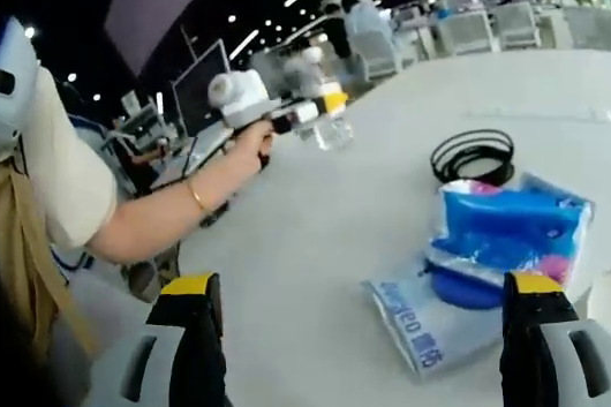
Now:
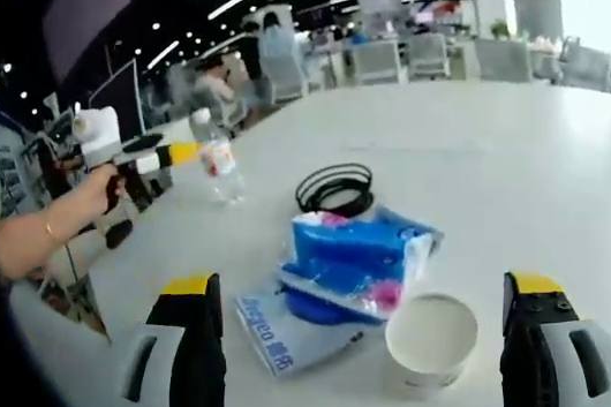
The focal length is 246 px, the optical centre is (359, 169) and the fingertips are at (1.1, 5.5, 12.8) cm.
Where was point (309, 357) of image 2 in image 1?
[461, 351]
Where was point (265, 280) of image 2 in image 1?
[408, 260]
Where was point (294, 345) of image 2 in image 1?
[444, 336]
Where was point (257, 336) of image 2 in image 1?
[400, 327]
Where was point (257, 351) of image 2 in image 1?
[399, 345]
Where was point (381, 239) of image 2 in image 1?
[550, 207]
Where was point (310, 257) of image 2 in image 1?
[465, 231]
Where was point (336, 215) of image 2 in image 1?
[483, 183]
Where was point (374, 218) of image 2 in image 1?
[522, 187]
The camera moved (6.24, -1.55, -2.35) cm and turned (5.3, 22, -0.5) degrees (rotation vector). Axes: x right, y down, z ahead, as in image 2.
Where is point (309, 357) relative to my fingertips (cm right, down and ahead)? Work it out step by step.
Same point in image 1: (461, 351)
Lens distortion: too large to triangulate
Depth by eye ≈ 15.5 cm
Right of the camera ≈ -4.1 cm
Down from the camera ≈ 15.5 cm
From the fingertips = (right, down, depth) − fingertips = (-4.1, 15.5, 15.5) − (1.1, 5.5, 12.8) = (-5.2, 10.0, 2.7) cm
Is that point where the fingertips would close? no
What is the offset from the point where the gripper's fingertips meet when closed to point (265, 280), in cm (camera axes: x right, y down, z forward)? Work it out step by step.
Same point in image 1: (408, 260)
Lens distortion: too large to triangulate
Depth by eye ≈ 24.8 cm
Right of the camera ≈ -10.9 cm
Down from the camera ≈ 12.9 cm
From the fingertips = (right, down, depth) − fingertips = (-10.9, 12.9, 24.8) − (1.1, 5.5, 12.8) = (-12.0, 7.4, 12.0) cm
Is that point where the fingertips would close? no
